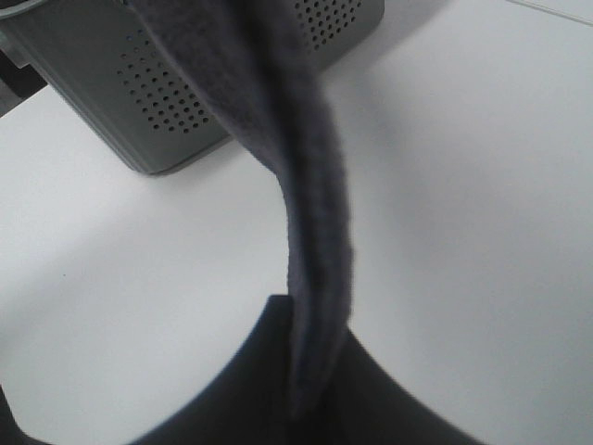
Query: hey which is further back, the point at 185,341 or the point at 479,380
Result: The farther one is the point at 185,341.
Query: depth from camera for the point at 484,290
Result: Its depth is about 0.321 m.
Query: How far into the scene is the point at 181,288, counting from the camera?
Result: 0.384 m from the camera.
